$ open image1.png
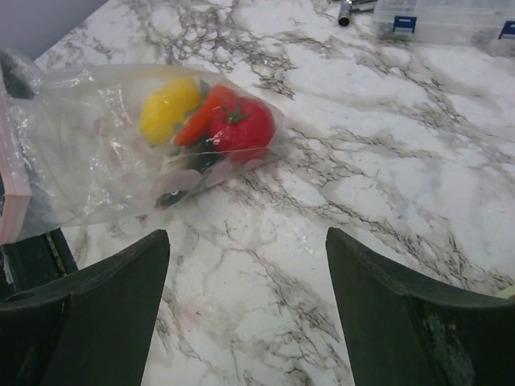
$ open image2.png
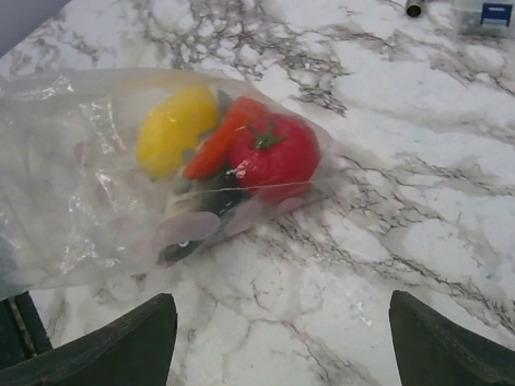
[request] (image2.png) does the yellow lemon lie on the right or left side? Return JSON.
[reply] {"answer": "left"}
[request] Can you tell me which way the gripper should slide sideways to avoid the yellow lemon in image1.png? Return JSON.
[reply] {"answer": "right"}
